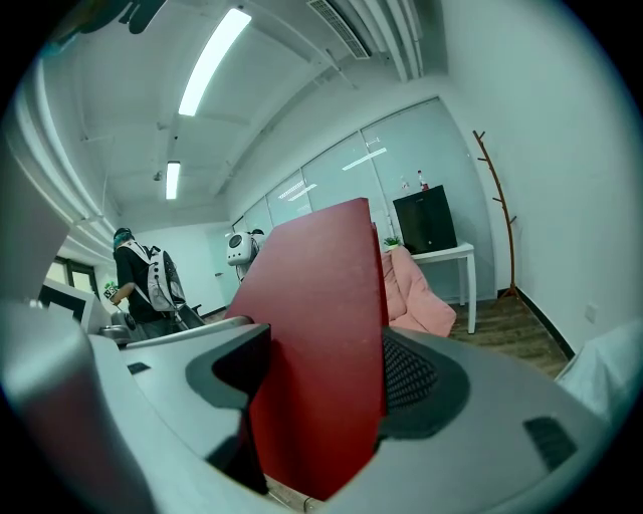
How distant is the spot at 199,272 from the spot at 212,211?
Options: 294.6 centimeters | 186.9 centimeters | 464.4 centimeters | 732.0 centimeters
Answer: 186.9 centimeters
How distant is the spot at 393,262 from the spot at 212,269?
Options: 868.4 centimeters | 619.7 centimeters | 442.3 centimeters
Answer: 442.3 centimeters
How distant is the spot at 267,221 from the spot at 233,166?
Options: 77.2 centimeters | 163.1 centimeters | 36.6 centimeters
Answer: 163.1 centimeters
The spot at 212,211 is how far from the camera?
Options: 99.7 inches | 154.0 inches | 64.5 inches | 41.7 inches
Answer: 154.0 inches
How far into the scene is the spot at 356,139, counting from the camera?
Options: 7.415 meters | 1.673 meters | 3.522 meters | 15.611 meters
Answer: 1.673 meters
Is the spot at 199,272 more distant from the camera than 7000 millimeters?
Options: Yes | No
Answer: No
